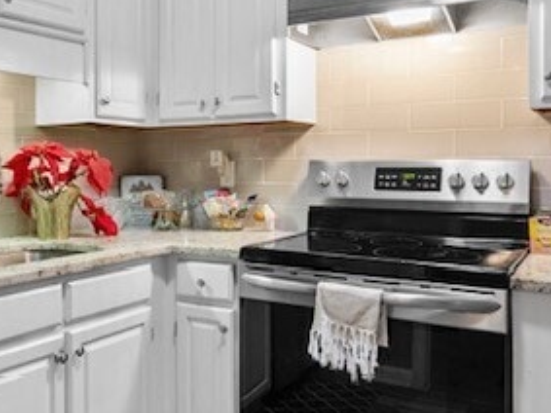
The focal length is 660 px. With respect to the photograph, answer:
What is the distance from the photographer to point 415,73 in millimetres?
2706

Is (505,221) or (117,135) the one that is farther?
(117,135)

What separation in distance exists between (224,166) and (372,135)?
2.20ft

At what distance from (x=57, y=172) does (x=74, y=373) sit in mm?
807

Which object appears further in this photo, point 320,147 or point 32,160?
point 320,147

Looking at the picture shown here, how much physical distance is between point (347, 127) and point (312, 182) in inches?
10.7

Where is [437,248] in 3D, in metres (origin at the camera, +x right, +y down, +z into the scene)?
(0.52, 0.13, 2.36)

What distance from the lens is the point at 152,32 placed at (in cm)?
286

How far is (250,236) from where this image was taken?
2.70 metres

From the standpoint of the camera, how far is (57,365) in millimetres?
1911

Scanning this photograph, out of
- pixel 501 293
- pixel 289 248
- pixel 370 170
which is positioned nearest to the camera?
pixel 501 293

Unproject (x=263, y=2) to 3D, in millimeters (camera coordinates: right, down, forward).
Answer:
(-51, -817, 2624)

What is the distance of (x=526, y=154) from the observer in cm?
254

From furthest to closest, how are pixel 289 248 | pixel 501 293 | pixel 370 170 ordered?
pixel 370 170 → pixel 289 248 → pixel 501 293

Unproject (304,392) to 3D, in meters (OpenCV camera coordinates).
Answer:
(0.08, 0.58, 2.15)

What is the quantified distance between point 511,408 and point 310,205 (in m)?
1.16

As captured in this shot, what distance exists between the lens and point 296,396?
7.11ft

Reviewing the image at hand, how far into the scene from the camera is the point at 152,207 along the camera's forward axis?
2.89m

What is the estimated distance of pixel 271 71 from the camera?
2631 mm

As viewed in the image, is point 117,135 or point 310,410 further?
point 117,135

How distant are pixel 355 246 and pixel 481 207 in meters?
0.49

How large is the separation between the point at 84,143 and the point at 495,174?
5.56ft

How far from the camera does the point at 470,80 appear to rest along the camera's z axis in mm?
2622
